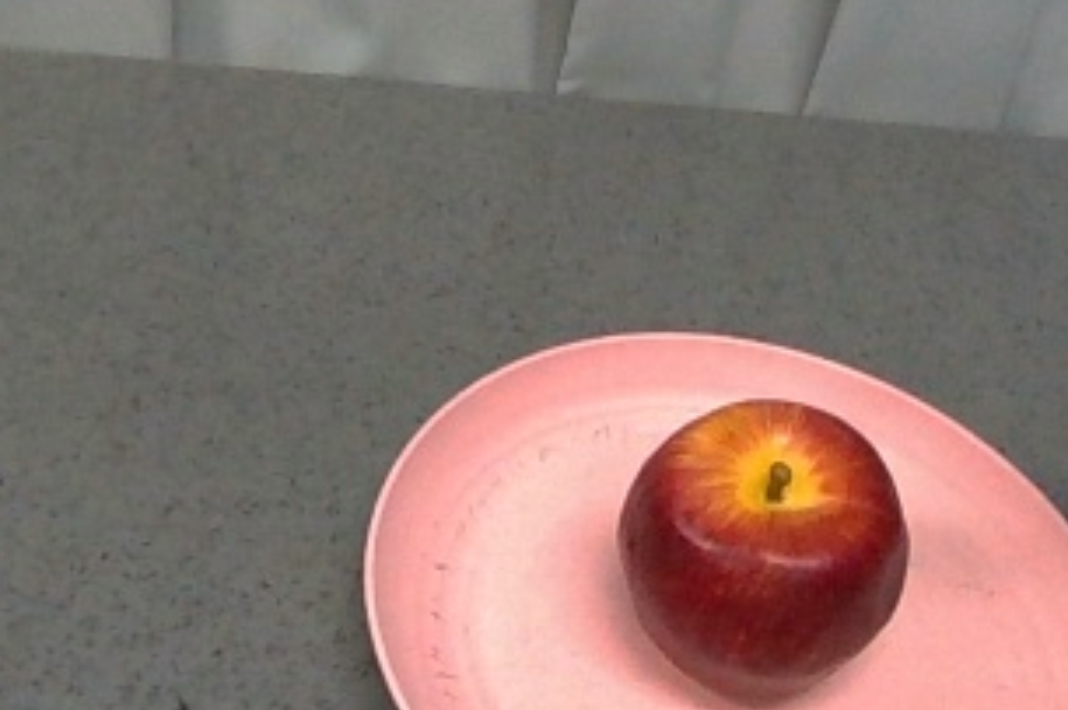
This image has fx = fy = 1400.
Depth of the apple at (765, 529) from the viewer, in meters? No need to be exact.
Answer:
Approx. 0.38 m.
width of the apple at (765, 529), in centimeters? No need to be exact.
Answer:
Approx. 8 cm.
